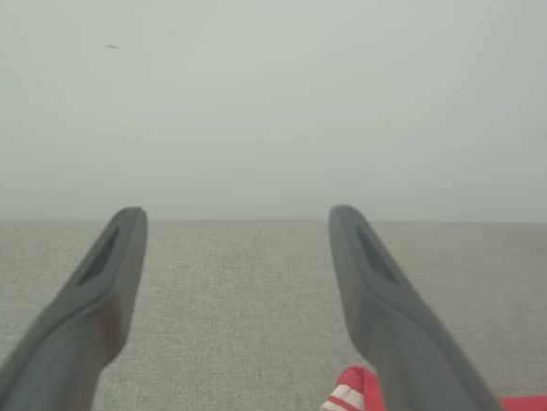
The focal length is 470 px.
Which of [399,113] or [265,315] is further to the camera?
[399,113]

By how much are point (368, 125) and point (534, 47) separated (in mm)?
252

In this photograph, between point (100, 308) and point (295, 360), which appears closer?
point (100, 308)

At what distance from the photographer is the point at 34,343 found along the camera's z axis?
0.069m

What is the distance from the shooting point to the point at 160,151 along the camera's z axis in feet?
2.033

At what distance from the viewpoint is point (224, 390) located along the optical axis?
0.286 metres

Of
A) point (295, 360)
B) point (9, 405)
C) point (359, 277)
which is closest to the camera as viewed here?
point (9, 405)

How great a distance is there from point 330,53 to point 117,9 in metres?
0.271

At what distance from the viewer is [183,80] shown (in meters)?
0.586

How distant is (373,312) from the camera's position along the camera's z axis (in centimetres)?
8.1

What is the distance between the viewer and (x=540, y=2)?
0.616 meters

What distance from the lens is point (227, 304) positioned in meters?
0.360

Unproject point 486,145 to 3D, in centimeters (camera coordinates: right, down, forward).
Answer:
(31.3, -8.9, 69.3)

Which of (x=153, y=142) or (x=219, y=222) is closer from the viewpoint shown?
(x=219, y=222)

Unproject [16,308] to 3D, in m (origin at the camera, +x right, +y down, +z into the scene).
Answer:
(-0.191, 0.076, 0.339)

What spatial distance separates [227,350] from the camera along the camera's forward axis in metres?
0.315

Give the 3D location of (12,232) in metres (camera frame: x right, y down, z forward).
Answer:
(-0.263, 0.027, 0.457)

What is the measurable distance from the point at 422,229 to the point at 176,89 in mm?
345

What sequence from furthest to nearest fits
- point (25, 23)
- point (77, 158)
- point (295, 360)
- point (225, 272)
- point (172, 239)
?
point (77, 158)
point (25, 23)
point (172, 239)
point (225, 272)
point (295, 360)

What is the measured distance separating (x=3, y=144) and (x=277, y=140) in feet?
1.182

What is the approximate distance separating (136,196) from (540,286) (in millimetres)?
486

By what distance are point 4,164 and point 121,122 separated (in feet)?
0.547

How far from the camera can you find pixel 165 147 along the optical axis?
0.619 m
